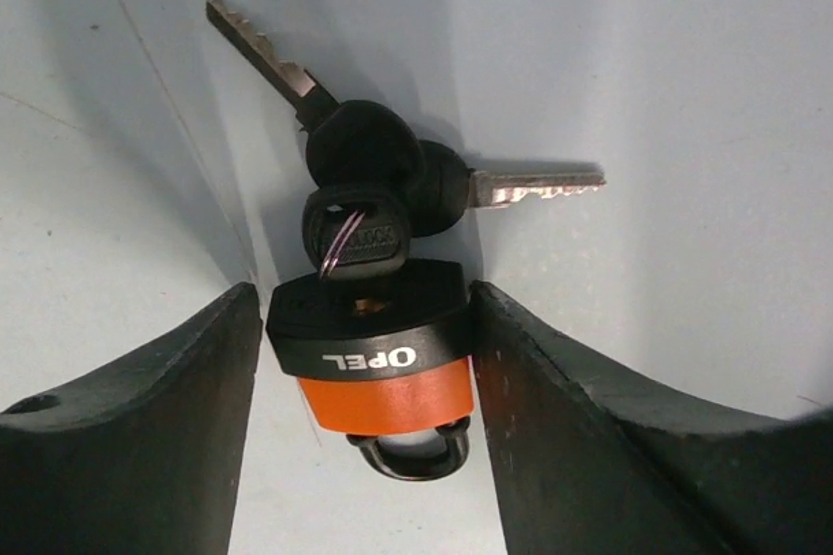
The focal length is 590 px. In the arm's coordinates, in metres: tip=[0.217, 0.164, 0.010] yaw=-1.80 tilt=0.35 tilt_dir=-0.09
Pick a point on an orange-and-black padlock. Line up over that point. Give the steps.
Orange-and-black padlock: at (371, 339)
Going straight down, the gripper lands at: (363, 296)
Gap right in the picture ≈ 0.002 m
Gap up in the picture ≈ 0.012 m (as if seen from straight overhead; perspective puts the point's pixel below the landing spot)
Picture right, in the arm's axes = (cos(yaw), sin(yaw)) = (cos(-1.80), sin(-1.80)) = (-0.227, -0.974)
Picture up, in the arm's axes = (-sin(yaw), cos(yaw)) = (0.974, -0.227)
Move = gap right × picture right + gap up × picture up = 0.002 × (-0.227, -0.974) + 0.012 × (0.974, -0.227) = (0.011, -0.005) m
New position = tip + move = (0.217, 0.164) + (0.011, -0.005) = (0.228, 0.159) m
Length of the move = √(0.011² + (-0.005)²) = 0.012 m
Lined up before the move (within 0.02 m)? 0.012 < 0.02, so yes
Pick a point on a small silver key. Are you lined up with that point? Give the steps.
Small silver key: at (302, 90)
Going straight down, the gripper lands at: (363, 296)
Gap right in the picture ≈ -0.012 m
Gap up in the picture ≈ 0.055 m
Picture right, in the arm's axes = (cos(yaw), sin(yaw)) = (cos(-1.80), sin(-1.80)) = (-0.227, -0.974)
Picture up, in the arm's axes = (-sin(yaw), cos(yaw)) = (0.974, -0.227)
Move = gap right × picture right + gap up × picture up = -0.012 × (-0.227, -0.974) + 0.055 × (0.974, -0.227) = (0.056, -0.001) m
New position = tip + move = (0.217, 0.164) + (0.056, -0.001) = (0.273, 0.163) m
Length of the move = √(0.056² + (-0.001)²) = 0.056 m
Lined up (within 0.02 m)? 0.056 ≥ 0.02, so no
